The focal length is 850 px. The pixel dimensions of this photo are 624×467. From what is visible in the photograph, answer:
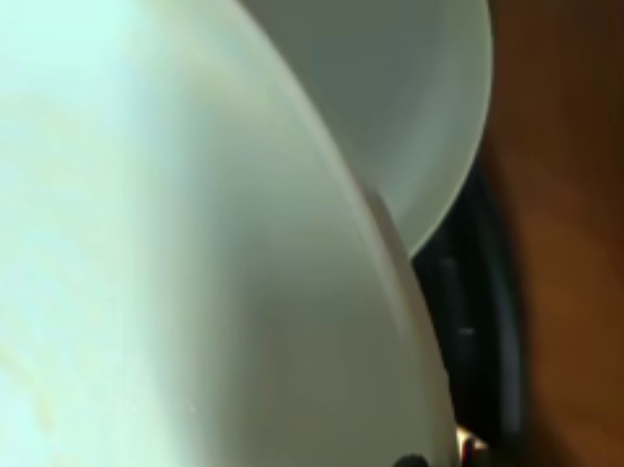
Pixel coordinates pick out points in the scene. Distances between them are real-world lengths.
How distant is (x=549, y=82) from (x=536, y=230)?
0.06 m

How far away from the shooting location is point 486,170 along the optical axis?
32.2 cm

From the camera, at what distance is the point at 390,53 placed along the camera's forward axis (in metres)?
0.29

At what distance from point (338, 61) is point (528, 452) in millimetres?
165

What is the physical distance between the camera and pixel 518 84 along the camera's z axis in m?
0.32

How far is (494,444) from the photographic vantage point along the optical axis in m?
0.32

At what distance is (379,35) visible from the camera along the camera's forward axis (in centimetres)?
28.9

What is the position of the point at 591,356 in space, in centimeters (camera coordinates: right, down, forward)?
(11.1, 4.9, 32.6)

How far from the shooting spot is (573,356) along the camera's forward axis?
324mm

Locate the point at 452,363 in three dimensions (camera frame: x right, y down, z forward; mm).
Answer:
(53, 49, 314)

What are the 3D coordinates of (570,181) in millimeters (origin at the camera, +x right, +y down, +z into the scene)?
(103, -21, 326)

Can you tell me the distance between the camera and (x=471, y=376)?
315 millimetres

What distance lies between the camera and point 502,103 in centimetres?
32.3

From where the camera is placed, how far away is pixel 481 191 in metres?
0.32
